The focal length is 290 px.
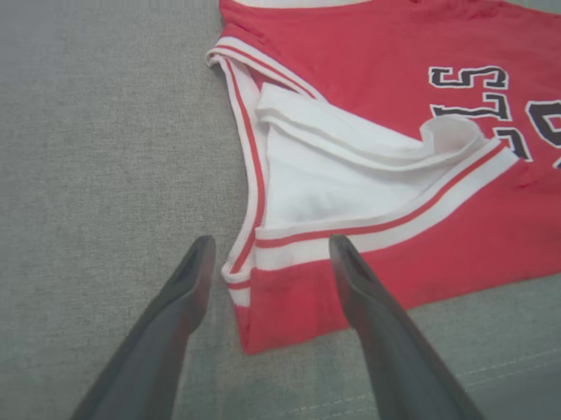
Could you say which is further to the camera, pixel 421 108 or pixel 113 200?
pixel 421 108

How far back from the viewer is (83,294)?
0.385ft

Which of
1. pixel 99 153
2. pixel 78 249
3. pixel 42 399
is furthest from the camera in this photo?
pixel 99 153

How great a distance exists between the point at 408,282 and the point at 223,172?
107 millimetres

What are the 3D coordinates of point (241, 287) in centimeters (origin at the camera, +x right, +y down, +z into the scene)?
(-1.7, 3.4, 12.2)

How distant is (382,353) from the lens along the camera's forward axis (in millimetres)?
66

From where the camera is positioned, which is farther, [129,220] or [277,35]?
[277,35]

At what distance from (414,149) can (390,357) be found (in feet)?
0.410

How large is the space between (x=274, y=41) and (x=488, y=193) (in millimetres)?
161

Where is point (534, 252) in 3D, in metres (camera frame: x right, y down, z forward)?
(0.136, 0.023, 0.149)

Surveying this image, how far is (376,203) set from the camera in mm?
143

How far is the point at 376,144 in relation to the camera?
0.155 meters

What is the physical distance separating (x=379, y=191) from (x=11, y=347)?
175 millimetres

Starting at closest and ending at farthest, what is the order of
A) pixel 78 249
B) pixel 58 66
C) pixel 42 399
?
pixel 42 399, pixel 78 249, pixel 58 66

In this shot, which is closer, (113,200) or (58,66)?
(113,200)

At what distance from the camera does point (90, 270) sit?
4.80 inches

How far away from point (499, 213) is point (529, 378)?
0.082 metres

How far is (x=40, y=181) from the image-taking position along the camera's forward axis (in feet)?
0.446

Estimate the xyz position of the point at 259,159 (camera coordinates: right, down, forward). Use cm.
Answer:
(-1.1, -2.6, 14.8)

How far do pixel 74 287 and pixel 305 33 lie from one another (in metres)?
0.210

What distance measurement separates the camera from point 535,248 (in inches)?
5.86

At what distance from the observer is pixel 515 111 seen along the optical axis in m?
0.194

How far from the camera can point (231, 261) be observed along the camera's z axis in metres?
0.126
